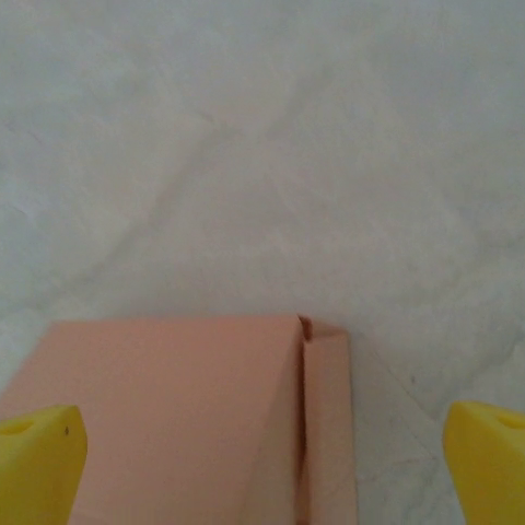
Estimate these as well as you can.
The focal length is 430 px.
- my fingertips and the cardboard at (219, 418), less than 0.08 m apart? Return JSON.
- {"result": true}
